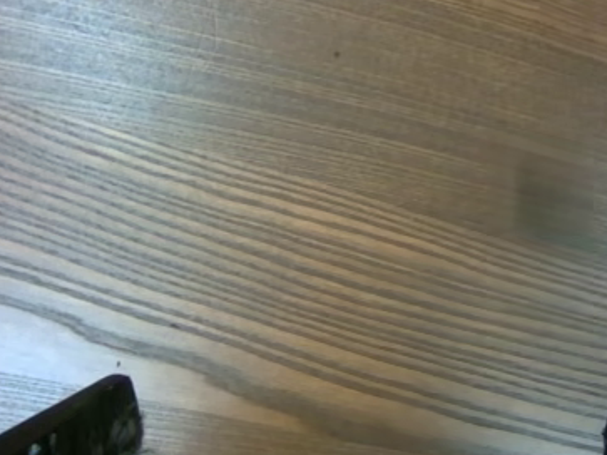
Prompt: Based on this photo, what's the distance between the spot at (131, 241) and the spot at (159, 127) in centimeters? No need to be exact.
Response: Somewhere around 7 centimeters.

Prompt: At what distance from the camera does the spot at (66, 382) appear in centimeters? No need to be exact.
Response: Looks like 34 centimeters.

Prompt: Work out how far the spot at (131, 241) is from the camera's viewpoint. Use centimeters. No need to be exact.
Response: About 33 centimeters.

